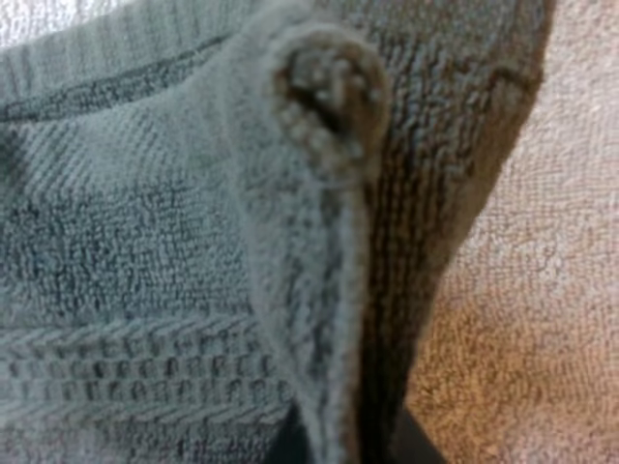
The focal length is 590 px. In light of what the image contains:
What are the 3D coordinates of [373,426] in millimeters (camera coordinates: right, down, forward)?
(8, 27, 86)

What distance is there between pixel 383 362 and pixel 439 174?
3.2 centimetres

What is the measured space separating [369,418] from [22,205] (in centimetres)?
12.1

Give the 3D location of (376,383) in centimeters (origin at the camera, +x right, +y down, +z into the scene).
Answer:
(0.9, 2.2, 9.0)

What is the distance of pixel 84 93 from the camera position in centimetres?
15.7

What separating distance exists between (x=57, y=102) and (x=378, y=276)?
0.111 meters

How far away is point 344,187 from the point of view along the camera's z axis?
94 mm

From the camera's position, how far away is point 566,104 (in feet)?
0.517

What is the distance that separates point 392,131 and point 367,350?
0.036m

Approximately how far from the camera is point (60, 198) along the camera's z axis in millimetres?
160

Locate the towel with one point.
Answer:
[146, 243]

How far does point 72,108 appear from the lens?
0.160 meters

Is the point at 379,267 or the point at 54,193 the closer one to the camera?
the point at 379,267

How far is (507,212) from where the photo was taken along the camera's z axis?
0.523ft

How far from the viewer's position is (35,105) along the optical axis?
0.531 ft

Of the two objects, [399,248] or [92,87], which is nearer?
[399,248]

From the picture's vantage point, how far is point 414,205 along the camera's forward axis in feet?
0.319
